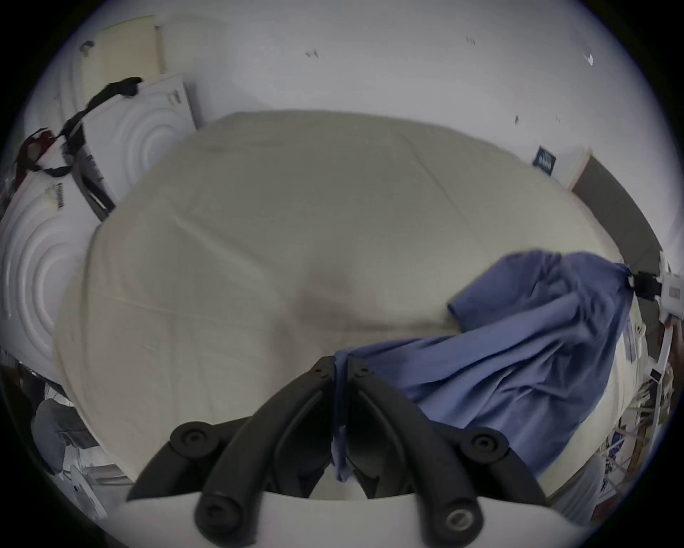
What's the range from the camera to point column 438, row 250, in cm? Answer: 23.6
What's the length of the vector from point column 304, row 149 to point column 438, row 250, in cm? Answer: 33.9
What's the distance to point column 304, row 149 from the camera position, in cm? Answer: 37.1
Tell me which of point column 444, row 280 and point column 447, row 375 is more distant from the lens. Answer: point column 444, row 280
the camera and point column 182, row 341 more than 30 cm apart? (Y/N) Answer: N
